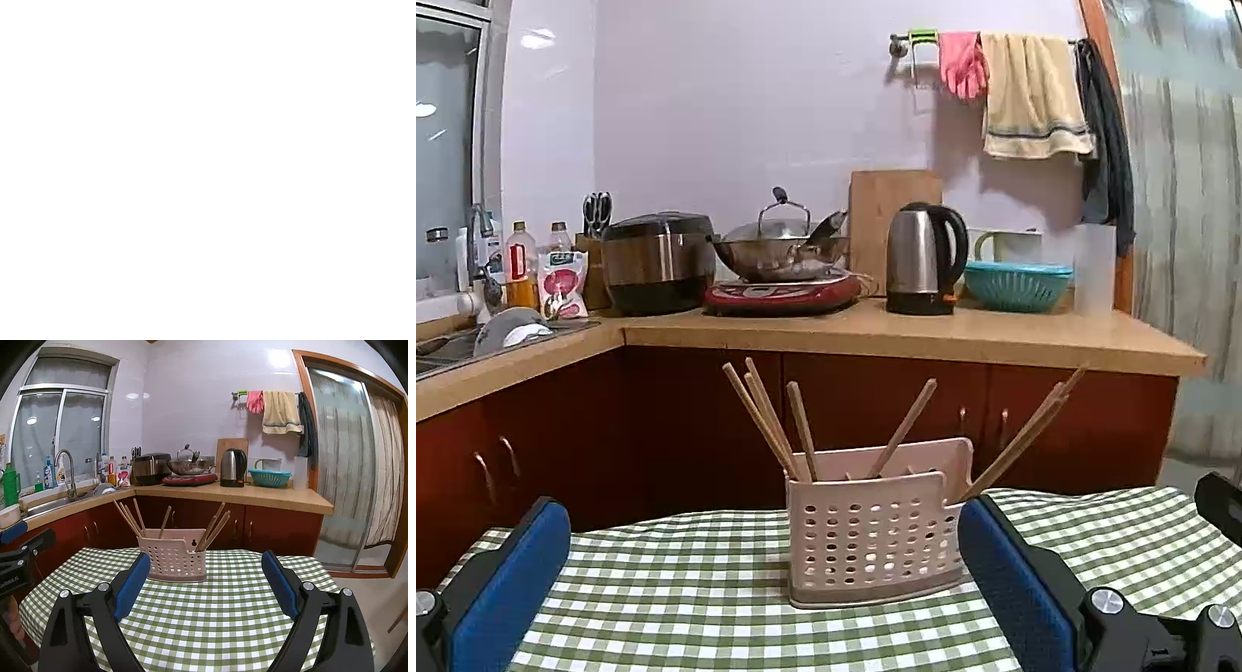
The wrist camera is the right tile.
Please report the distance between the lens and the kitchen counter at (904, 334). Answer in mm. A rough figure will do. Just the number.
776
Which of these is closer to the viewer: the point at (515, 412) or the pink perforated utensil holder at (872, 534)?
pink perforated utensil holder at (872, 534)
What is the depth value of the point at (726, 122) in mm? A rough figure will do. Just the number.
1365
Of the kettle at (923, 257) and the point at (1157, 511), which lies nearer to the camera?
point at (1157, 511)
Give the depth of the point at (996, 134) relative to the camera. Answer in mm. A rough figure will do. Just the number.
1116
